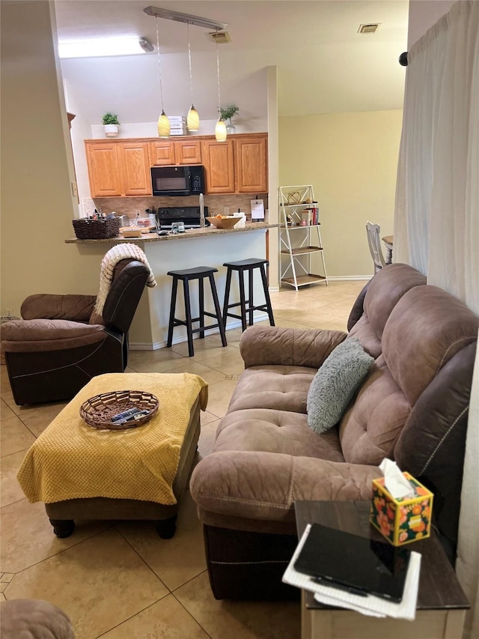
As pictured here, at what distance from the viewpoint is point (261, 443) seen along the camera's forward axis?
169cm

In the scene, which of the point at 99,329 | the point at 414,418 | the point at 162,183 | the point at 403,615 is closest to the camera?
the point at 403,615

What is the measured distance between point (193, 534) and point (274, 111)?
510 cm

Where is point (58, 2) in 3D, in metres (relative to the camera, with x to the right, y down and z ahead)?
(-1.50, -2.62, 3.77)

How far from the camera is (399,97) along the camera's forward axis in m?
6.04

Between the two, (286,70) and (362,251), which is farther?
(362,251)

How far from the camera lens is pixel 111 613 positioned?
1593 millimetres

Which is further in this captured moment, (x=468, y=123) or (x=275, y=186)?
(x=275, y=186)

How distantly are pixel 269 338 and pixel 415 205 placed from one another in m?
1.08

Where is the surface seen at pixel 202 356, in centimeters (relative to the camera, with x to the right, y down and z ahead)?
(-33, 32, 402)

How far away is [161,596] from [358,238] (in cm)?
593

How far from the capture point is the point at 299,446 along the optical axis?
172 cm

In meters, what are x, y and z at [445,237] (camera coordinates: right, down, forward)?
(0.84, -0.33, 1.86)

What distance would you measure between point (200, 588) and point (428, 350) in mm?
1189

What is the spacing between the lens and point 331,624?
3.34 feet

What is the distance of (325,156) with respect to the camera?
6434 millimetres

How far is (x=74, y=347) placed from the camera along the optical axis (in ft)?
10.1

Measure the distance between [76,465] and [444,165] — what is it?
6.30ft

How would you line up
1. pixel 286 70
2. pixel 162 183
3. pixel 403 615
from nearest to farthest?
pixel 403 615 < pixel 286 70 < pixel 162 183

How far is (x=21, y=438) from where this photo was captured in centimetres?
276

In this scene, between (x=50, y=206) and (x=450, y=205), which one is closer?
(x=450, y=205)

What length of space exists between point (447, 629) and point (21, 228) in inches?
164

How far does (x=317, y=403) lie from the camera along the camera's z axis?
1876 millimetres
